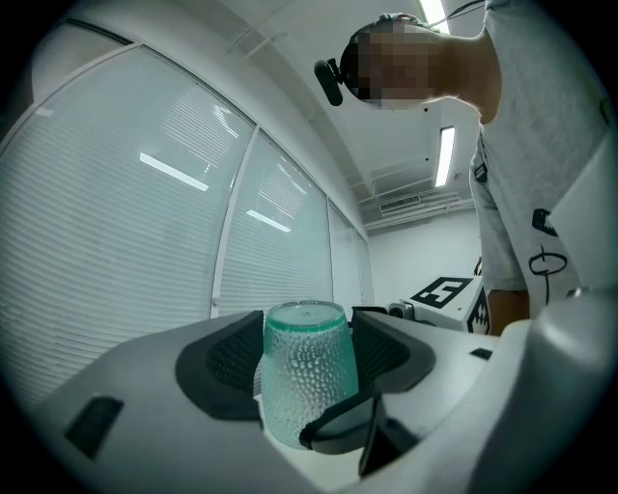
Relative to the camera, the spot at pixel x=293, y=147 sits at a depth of 1.3 m.
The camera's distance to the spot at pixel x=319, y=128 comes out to 2.0 m.
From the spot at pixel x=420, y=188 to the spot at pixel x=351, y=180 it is 1.8 m.
